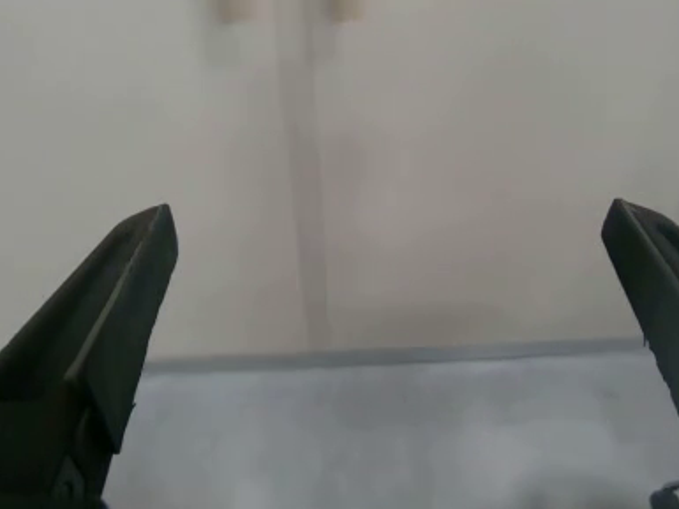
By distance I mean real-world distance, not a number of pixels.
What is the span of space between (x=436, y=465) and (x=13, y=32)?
0.655 metres

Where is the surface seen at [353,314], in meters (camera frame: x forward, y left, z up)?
(0.704, -0.017, -0.072)

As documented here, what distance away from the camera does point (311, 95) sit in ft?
1.610

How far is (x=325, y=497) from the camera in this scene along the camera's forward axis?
0.720 meters

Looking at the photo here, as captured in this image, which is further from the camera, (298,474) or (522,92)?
(298,474)

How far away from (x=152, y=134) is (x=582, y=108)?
0.387 metres

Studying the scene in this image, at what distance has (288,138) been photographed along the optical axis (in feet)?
1.704

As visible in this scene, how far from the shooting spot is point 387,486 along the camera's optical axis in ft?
2.386

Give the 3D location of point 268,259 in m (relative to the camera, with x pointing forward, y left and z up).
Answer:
(0.627, 0.077, -0.005)

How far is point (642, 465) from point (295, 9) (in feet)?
2.324

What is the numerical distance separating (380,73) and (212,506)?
0.552m

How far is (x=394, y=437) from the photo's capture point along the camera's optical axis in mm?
774

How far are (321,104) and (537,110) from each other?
0.638 feet

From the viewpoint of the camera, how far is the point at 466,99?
19.81 inches

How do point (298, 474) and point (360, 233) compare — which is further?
point (298, 474)

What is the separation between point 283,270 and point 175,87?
0.236m

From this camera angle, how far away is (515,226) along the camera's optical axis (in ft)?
2.020

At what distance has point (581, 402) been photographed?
0.814m

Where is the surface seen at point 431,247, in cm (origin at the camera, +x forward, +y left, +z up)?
(63.1, -10.0, 0.8)

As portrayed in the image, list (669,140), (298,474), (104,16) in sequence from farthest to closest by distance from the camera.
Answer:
(298,474), (669,140), (104,16)

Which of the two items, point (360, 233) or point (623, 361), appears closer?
point (360, 233)

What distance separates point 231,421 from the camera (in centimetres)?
78.9

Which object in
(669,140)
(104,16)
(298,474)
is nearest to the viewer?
(104,16)
